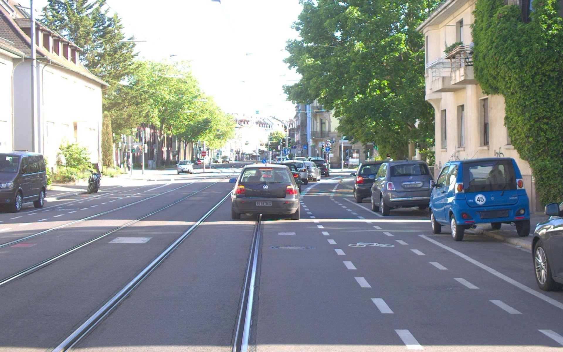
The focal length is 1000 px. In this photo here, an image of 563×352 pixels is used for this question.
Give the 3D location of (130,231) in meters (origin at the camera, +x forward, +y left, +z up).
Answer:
(21.60, 3.20, -1.25)

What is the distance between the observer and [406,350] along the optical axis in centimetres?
813

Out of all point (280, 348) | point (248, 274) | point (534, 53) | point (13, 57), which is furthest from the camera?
point (13, 57)

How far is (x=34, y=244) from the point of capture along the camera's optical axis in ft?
58.8

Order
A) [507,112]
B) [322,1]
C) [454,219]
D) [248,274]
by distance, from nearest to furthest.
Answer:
[248,274]
[454,219]
[507,112]
[322,1]

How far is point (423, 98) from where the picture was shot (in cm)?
4169

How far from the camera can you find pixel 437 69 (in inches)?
1598

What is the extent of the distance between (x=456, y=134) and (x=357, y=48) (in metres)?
8.52

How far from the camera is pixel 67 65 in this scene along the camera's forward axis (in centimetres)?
6498

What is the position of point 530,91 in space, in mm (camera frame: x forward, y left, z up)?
(26177, -6524, 2108)

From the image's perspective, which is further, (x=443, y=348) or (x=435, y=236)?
(x=435, y=236)

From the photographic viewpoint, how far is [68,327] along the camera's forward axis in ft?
30.4

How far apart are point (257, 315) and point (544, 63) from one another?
17865mm

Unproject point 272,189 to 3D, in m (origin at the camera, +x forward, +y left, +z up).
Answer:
(24.00, 0.17, -0.40)

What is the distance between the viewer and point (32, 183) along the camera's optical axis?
3310 cm

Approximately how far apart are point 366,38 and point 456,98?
6.76 metres

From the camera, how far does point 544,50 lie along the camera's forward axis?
25.6m

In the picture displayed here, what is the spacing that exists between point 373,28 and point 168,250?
1105 inches

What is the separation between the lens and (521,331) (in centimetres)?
907

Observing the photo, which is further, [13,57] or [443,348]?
[13,57]

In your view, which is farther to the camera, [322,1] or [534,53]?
[322,1]

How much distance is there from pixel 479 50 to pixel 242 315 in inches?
885

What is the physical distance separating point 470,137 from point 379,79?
8780 mm
